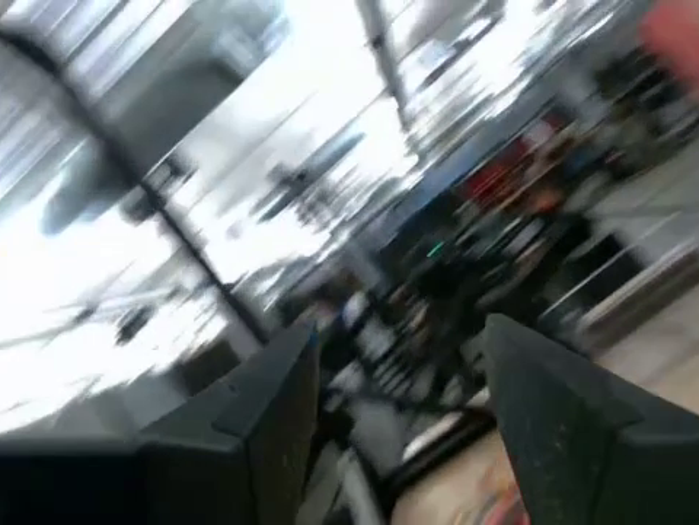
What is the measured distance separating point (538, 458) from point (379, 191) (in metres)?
4.620

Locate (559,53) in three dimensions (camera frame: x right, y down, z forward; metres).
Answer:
(2.079, -2.064, 4.587)

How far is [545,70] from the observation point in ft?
15.149

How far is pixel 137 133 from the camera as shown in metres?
3.090

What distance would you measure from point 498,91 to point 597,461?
16.848 feet

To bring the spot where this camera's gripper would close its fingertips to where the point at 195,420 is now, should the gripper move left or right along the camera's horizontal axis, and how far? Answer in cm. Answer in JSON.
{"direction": "left", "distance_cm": 3.2}

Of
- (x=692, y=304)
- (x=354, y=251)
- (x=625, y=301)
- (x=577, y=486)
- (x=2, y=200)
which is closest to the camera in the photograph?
(x=577, y=486)

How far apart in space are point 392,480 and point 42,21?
264.8 centimetres

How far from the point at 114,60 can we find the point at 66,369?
2.435 meters

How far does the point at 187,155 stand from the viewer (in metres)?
3.799

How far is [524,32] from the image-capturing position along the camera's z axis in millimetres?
4624

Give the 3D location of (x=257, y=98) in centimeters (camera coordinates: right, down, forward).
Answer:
(-73.3, -130.1, 374.6)

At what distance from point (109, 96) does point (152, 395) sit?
6.972ft

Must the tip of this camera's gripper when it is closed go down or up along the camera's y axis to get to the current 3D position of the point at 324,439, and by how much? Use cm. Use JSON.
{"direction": "down", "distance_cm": 28.7}

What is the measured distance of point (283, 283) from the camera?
14.331ft

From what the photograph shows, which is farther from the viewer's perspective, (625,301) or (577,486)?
(625,301)

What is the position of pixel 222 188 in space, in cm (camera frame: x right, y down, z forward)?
(-118.8, -68.8, 442.3)

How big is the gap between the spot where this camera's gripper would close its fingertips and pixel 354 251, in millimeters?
4337

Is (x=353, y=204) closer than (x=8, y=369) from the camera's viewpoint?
No

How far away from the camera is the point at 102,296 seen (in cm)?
413.0

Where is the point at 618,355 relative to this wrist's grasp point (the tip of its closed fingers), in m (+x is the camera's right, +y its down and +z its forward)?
(0.344, 0.104, 0.506)

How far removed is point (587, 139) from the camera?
451.5cm

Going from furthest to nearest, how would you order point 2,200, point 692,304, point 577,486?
point 2,200
point 692,304
point 577,486

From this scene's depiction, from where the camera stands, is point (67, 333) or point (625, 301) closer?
point (625, 301)

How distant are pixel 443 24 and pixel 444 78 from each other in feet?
1.640

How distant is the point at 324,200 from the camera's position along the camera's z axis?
453.5cm

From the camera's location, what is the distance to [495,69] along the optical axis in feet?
15.276
